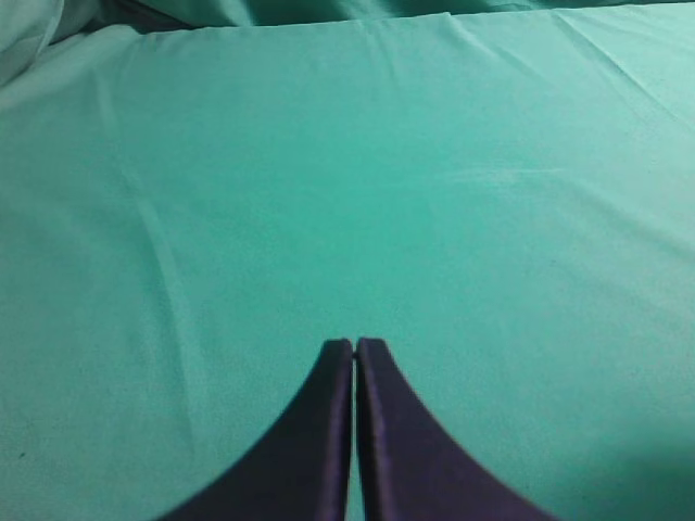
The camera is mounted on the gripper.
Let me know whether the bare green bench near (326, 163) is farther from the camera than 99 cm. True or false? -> False
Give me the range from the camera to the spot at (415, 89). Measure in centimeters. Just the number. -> 47.7
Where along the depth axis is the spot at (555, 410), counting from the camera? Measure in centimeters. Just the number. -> 25.4
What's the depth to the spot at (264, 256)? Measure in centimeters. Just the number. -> 33.3
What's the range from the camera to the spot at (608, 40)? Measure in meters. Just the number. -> 0.545
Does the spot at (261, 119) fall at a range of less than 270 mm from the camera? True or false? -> False
